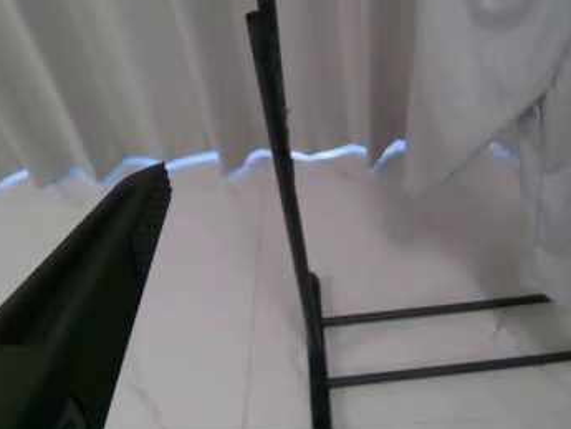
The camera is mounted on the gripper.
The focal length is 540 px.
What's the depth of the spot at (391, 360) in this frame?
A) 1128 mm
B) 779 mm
A) 1128 mm

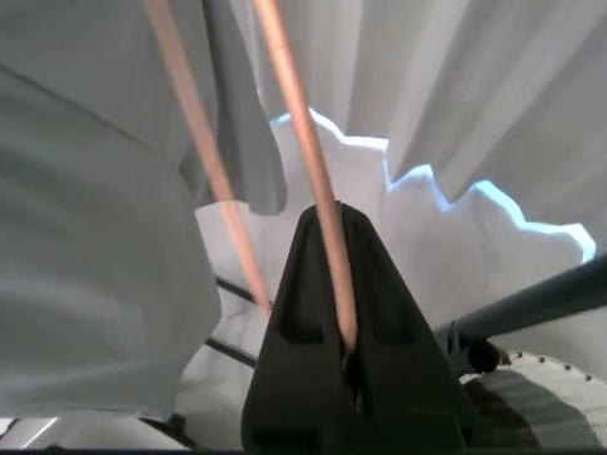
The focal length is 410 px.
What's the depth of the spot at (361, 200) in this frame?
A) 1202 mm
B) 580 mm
A) 1202 mm

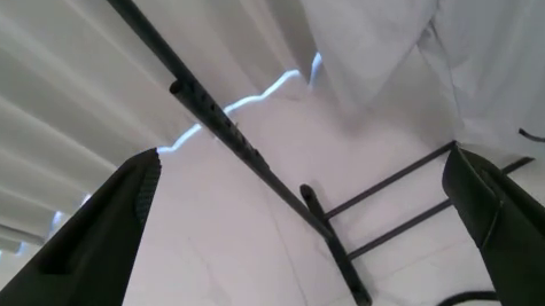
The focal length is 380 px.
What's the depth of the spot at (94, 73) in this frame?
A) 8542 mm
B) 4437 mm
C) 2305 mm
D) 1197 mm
D) 1197 mm

